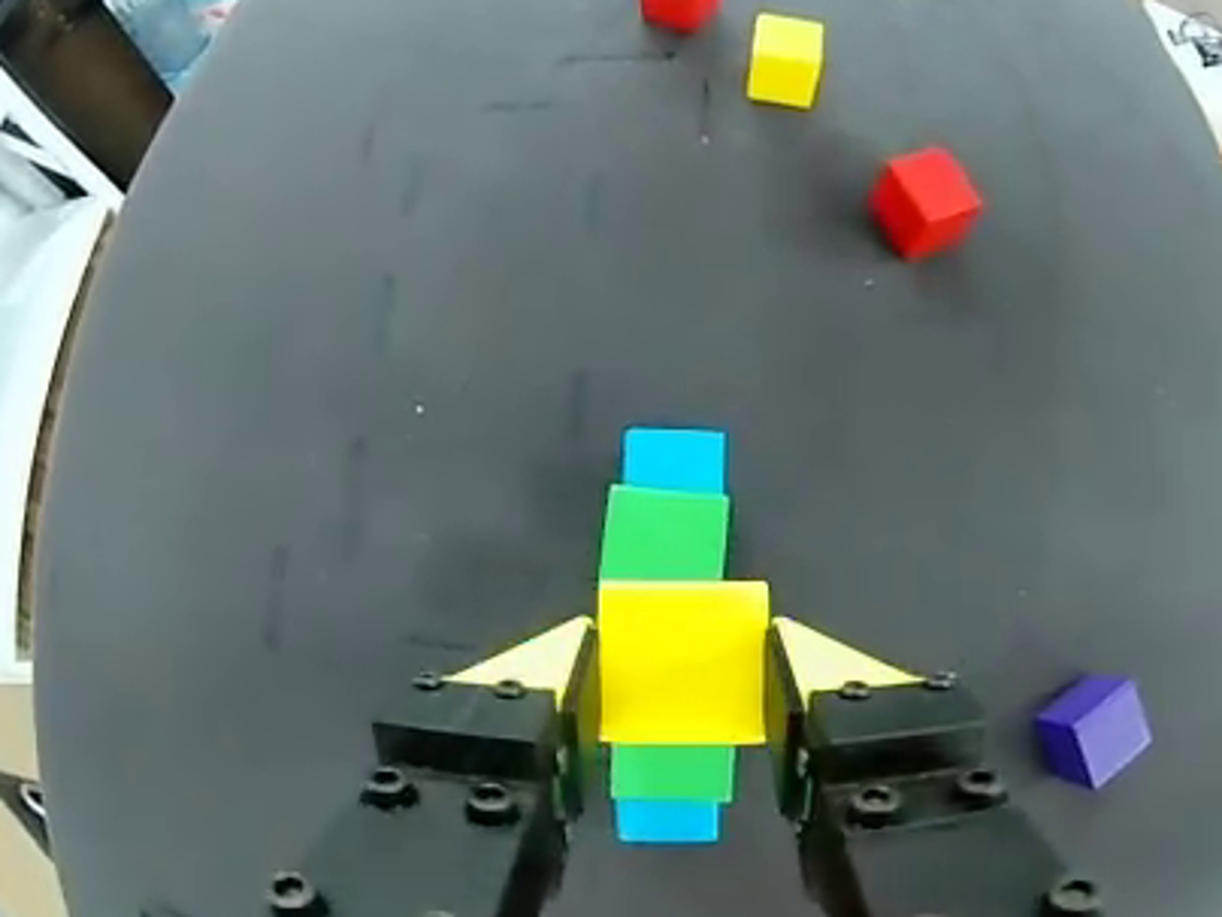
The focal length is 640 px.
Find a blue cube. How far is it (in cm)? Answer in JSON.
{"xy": [682, 461], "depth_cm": 19.2}
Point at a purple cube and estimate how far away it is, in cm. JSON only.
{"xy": [1090, 727], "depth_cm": 16.2}
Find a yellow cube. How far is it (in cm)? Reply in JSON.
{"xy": [682, 646], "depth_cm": 10.6}
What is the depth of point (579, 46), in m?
0.289
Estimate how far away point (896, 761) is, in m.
0.066
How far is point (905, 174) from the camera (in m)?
0.228
